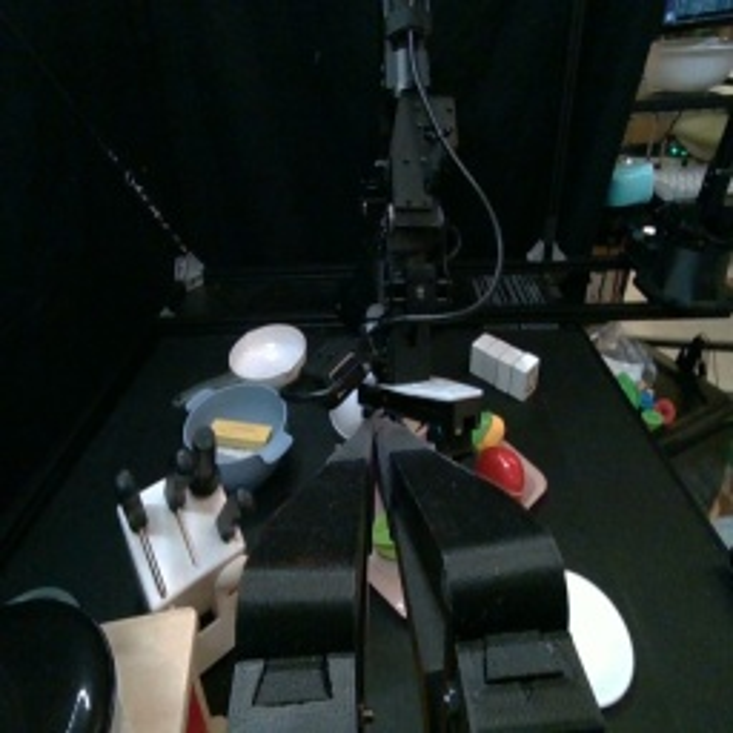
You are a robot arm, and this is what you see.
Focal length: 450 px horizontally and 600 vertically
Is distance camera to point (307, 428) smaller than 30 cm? no
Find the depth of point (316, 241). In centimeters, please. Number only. 99
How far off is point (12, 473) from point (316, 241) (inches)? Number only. 25
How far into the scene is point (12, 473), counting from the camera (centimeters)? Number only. 58
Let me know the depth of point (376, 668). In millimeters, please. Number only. 372
